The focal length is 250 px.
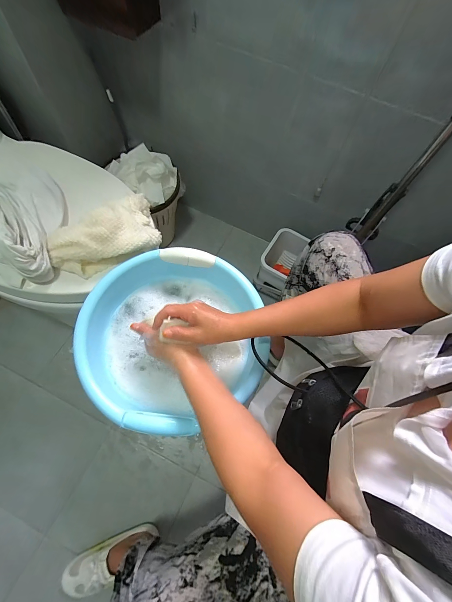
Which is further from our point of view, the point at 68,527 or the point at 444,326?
the point at 68,527

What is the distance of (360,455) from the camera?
0.774ft

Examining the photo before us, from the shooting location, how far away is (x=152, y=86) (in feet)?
2.417

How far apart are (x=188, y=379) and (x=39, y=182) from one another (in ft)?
1.638

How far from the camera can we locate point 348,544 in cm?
17.3

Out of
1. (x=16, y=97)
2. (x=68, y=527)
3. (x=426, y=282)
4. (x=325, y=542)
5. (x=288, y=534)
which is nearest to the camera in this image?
(x=325, y=542)

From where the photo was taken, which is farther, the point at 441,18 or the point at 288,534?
the point at 441,18

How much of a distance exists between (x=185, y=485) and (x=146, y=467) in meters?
0.132

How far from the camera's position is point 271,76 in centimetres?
64.4

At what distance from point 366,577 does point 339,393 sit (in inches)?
8.68

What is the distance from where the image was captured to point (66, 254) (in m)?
0.468

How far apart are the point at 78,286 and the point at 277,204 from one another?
2.309ft

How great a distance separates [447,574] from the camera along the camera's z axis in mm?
123

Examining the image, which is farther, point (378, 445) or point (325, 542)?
point (378, 445)

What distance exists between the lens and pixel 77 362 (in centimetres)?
42.3

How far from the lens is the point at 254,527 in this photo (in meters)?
0.240

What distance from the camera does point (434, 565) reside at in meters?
0.128

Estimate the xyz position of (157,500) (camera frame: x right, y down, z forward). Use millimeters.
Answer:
(-206, 596, 703)

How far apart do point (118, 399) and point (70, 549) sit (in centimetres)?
58.0

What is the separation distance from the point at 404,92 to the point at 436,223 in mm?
452

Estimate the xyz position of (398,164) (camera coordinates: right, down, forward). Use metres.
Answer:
(0.472, -0.369, 0.739)

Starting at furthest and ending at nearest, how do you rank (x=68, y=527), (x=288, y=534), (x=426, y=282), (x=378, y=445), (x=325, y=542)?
(x=68, y=527) > (x=426, y=282) > (x=378, y=445) > (x=288, y=534) > (x=325, y=542)

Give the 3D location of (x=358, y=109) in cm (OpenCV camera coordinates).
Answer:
(31.2, -44.8, 64.2)
